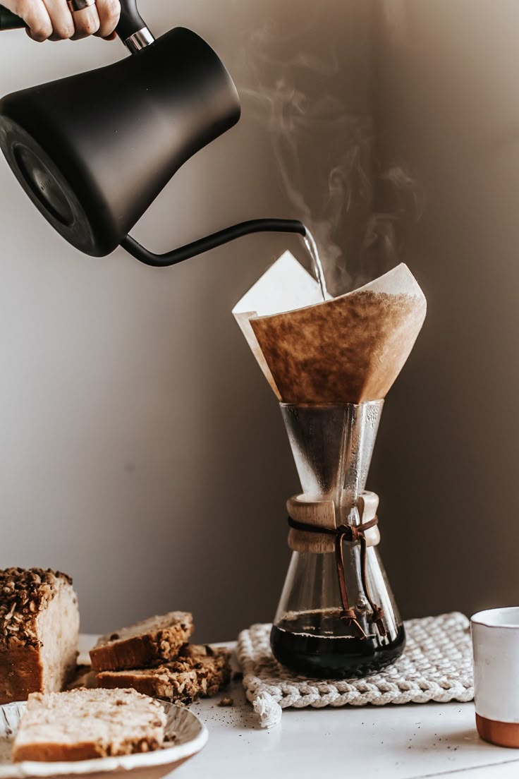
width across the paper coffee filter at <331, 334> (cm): 13.2
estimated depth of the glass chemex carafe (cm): 90.3
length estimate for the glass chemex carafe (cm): 20.9
